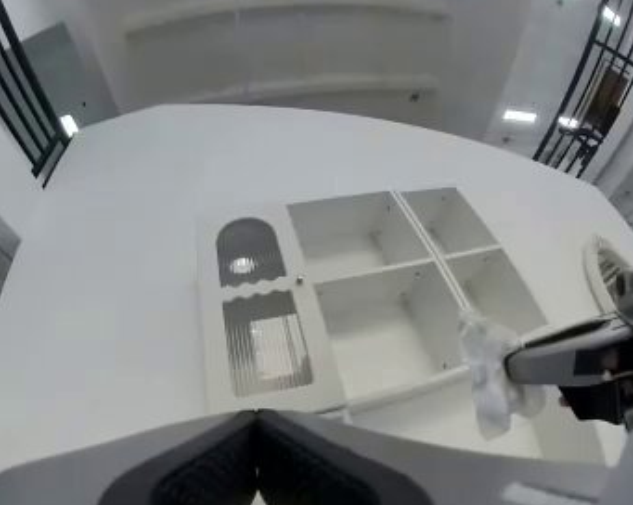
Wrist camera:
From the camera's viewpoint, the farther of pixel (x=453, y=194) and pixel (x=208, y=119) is pixel (x=208, y=119).
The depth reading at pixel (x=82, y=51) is 2.3m.
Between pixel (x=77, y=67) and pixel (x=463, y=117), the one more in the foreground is pixel (x=77, y=67).
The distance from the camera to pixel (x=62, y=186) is 1.4m.
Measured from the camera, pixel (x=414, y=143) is 1.8m away.
